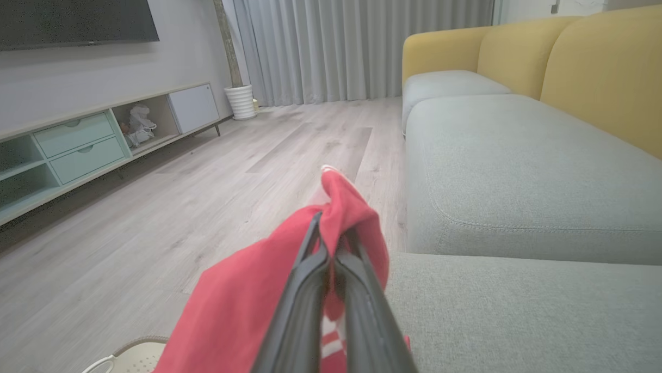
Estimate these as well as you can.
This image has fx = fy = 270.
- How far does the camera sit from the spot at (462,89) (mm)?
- Approximately 1505 mm.
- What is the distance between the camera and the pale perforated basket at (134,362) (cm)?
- Approximately 52.0 cm.
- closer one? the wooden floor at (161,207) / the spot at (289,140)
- The wooden floor at (161,207).
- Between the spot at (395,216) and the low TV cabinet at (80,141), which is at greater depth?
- The low TV cabinet at (80,141).
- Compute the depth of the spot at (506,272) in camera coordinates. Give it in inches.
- Approximately 12.6 in.
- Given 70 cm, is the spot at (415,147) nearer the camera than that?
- Nope.
